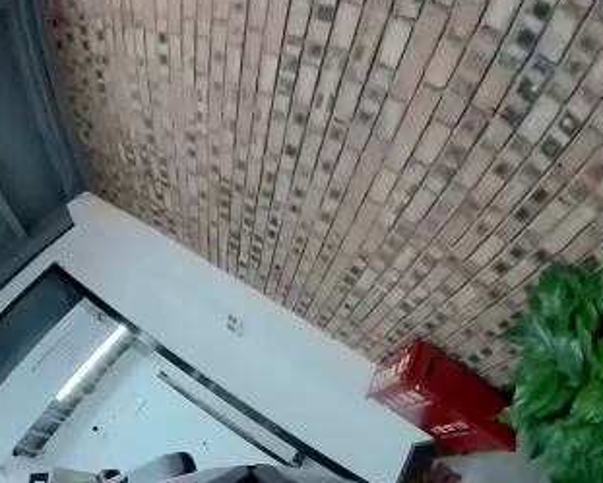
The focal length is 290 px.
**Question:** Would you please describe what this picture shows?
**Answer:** A tilted view of a room shows a brick wall above a white surface, with a red box and a leafy green plant at the lower right and a whiteboard-like panel reflecting a light at the lower left.

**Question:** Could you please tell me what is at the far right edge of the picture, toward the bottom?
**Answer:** A leafy green plant

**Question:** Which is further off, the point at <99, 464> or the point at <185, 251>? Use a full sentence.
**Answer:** When the point at <99, 464> and the point at <185, 251> are compared by camera distance, the farther is the point at <99, 464>.

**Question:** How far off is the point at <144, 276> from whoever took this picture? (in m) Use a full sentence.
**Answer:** The point at <144, 276> has a depth from the camera of 1.63 m.

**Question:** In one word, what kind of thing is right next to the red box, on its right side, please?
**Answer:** Plant

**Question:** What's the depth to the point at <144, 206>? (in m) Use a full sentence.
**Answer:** Relative to the camera, the point at <144, 206> sits at a depth of 1.58 m.

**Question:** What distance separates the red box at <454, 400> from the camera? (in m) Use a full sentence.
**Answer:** As far as I can tell, the red box at <454, 400> is 0.97 m from the camera.

